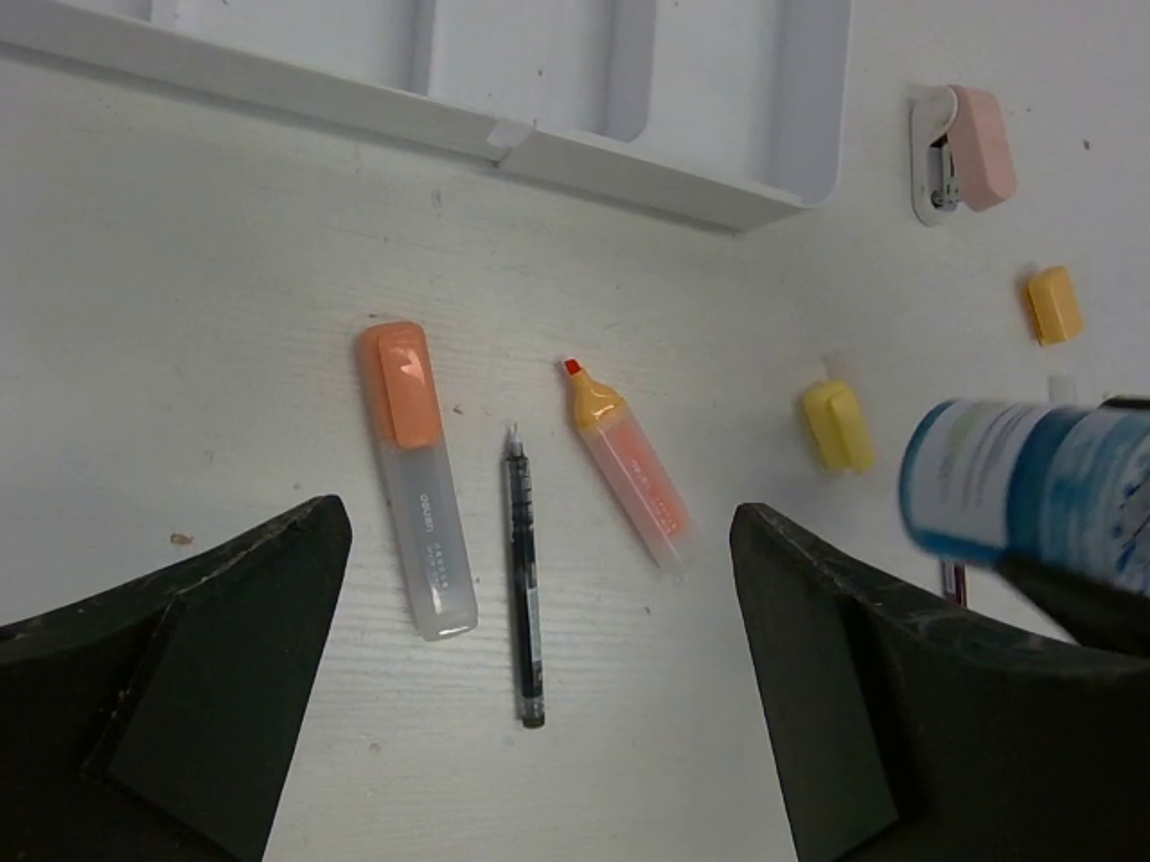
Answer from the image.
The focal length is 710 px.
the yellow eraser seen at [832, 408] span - 45 millimeters
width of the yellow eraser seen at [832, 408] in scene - 24 millimeters
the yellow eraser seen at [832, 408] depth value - 328 millimeters
